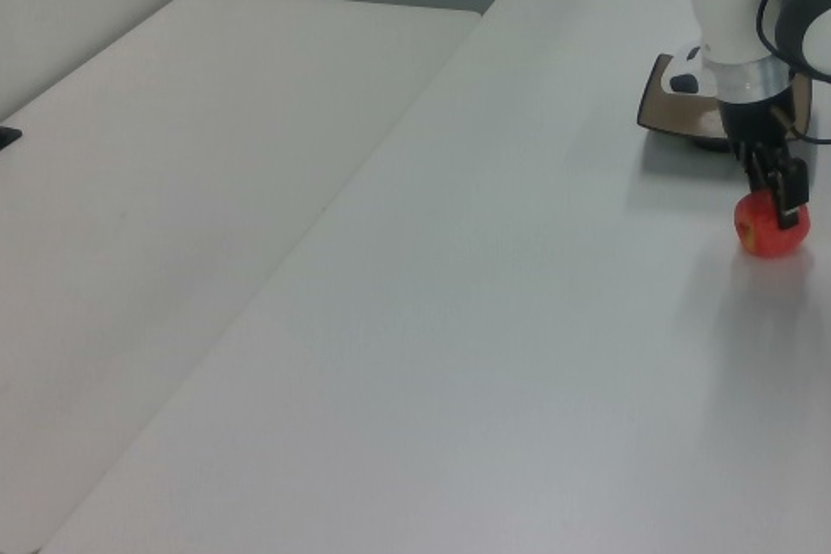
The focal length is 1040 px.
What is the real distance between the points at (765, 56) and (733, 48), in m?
0.032
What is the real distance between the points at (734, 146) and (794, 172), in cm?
12.8
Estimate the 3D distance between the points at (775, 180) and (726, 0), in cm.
22.9
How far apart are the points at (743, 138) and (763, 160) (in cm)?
4.3
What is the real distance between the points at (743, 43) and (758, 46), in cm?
1.5
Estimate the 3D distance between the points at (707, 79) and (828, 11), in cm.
18.5
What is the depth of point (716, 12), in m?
0.970
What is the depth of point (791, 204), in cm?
108.1
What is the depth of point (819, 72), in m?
0.896
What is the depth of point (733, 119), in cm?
106.0
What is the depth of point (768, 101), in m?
1.051
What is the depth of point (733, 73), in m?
1.009
